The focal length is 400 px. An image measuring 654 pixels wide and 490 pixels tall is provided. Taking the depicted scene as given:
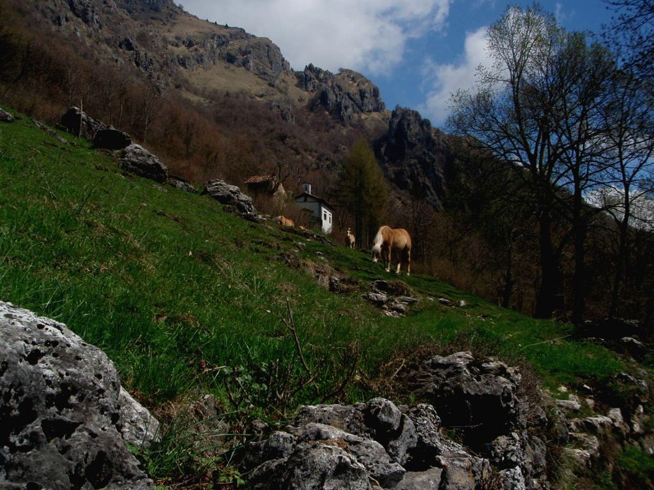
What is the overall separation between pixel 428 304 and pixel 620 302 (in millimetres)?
18858

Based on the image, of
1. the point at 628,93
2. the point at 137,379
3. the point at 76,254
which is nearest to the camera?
the point at 137,379

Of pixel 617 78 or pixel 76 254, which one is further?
pixel 617 78

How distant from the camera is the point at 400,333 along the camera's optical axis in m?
7.75

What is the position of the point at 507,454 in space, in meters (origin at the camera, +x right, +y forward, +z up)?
(1.48, 3.28, -1.72)

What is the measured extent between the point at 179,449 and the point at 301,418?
740 millimetres

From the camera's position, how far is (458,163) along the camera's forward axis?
24.9 meters

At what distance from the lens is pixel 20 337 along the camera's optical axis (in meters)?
1.45

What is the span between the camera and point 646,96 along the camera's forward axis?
1398cm

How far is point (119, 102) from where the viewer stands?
4809 cm

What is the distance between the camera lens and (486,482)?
276 centimetres

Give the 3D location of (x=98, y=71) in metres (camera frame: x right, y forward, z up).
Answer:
(-29.47, 51.41, 22.40)

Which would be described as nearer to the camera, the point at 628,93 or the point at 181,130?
the point at 628,93

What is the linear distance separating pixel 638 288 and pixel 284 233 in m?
26.5

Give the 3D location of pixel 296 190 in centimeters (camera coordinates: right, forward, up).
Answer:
(-534, 7025, 961)

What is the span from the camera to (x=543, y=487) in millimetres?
3664

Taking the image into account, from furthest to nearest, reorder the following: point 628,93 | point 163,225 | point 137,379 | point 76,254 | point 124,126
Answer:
point 124,126 → point 628,93 → point 163,225 → point 76,254 → point 137,379

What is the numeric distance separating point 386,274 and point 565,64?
13540 millimetres

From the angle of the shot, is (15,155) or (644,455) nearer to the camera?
(644,455)

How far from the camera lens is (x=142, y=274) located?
20.5 ft

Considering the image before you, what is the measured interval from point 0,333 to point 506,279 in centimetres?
3371

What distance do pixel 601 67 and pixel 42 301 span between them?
73.9 feet

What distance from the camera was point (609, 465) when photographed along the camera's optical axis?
5.20 metres
